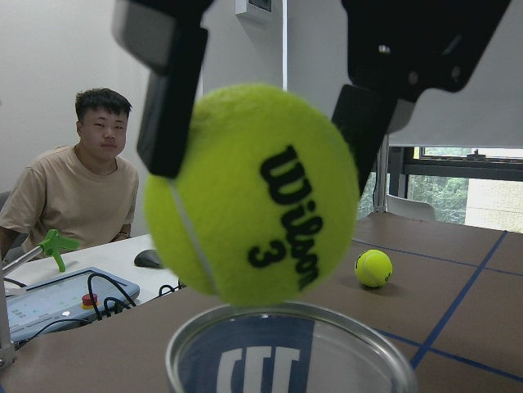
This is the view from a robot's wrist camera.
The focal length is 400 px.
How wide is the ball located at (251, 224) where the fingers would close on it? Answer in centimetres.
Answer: It's about 8 centimetres across.
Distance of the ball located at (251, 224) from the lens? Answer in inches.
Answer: Roughly 6 inches from the viewpoint.
